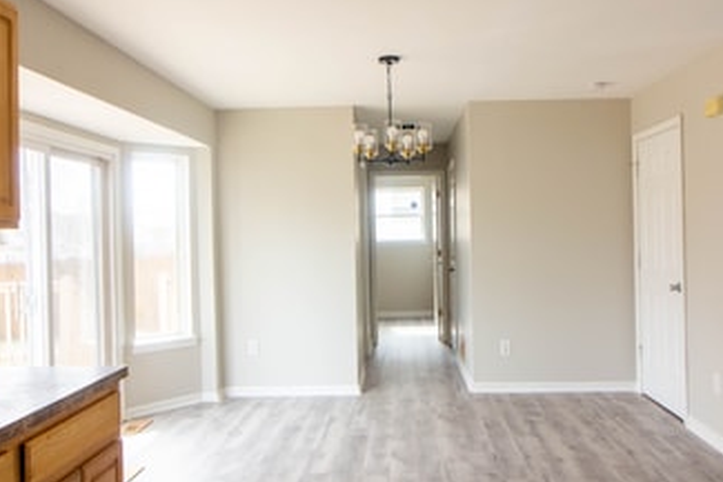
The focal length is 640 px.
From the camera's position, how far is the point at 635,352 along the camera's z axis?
5232 millimetres

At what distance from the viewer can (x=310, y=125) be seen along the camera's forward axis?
5427 millimetres

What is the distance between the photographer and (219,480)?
3483 millimetres

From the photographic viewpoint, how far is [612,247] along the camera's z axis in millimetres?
5270

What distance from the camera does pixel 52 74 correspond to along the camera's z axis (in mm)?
3079

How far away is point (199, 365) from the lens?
17.3ft

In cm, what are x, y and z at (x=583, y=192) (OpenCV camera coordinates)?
(185, -40, 531)

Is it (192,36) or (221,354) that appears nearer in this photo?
(192,36)

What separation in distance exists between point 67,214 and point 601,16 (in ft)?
11.4

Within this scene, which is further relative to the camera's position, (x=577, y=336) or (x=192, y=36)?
(x=577, y=336)

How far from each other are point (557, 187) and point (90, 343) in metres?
3.83

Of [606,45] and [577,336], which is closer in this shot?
[606,45]

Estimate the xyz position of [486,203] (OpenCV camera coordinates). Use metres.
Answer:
(1.04, -0.31, 5.36)

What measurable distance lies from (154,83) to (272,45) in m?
1.01

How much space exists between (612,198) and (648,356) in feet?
4.30

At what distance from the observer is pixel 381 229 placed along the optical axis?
1021 cm

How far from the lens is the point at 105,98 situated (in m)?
3.60

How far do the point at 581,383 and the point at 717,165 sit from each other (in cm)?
217

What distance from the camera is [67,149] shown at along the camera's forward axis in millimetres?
4296

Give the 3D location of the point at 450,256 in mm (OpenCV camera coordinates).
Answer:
(1046, 196, 7479)

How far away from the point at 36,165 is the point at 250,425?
2.24m
